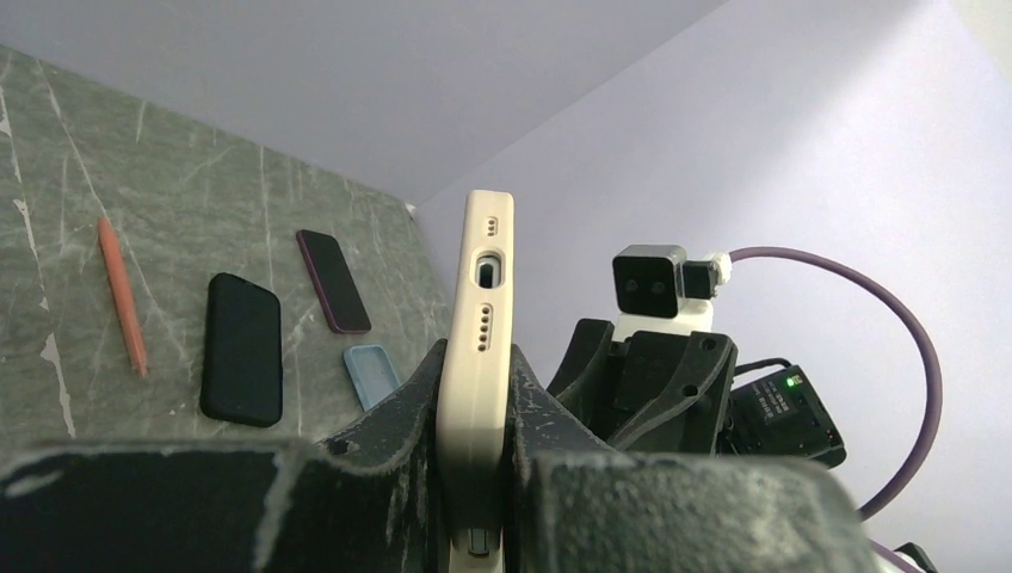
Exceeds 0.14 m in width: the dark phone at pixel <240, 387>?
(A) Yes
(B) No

B

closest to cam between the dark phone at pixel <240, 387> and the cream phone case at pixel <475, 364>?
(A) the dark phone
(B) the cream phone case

B

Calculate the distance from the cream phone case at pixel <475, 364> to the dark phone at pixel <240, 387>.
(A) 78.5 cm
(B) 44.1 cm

B

